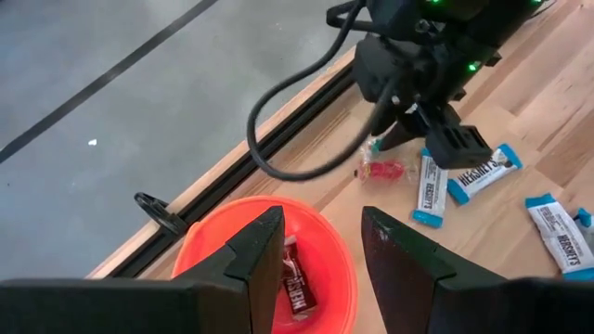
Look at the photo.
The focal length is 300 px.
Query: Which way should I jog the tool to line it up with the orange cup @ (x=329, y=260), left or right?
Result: Right
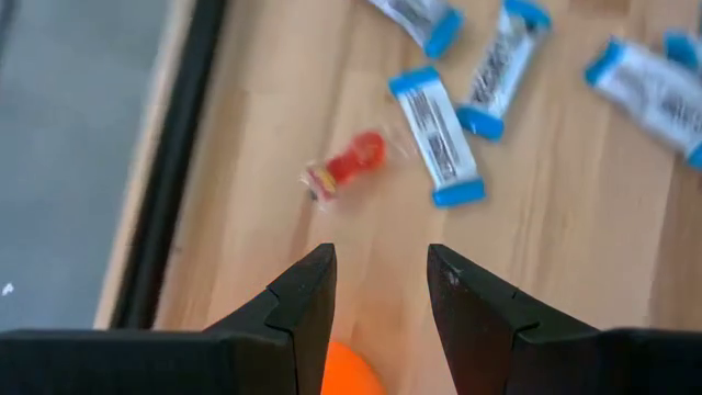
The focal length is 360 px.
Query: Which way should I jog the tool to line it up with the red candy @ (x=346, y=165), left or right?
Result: Left
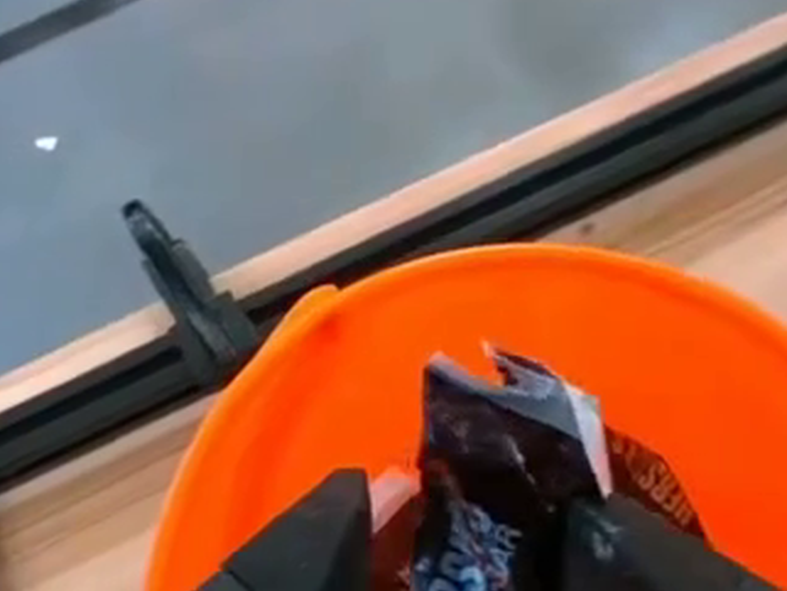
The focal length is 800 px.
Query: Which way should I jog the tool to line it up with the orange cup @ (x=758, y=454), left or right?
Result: Right
